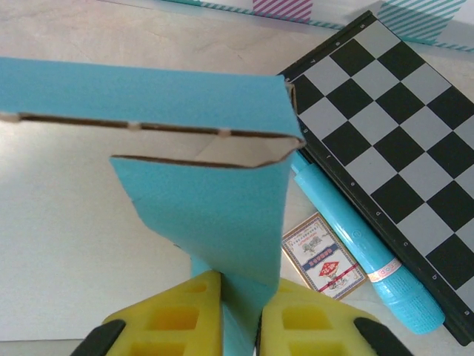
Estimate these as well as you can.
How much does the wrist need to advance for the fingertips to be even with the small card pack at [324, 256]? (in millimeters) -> 184
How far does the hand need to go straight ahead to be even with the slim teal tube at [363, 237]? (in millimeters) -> 182
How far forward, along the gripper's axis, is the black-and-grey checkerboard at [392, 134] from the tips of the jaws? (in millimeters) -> 246
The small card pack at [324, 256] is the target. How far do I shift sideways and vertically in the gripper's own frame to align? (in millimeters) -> right by 98, down by 146
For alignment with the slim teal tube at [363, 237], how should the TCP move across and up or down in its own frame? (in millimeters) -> right by 136, down by 120
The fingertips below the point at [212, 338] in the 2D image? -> no
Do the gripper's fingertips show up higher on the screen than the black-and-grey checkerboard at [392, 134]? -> no
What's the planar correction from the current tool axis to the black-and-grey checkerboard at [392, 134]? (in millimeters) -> right by 176, down by 26
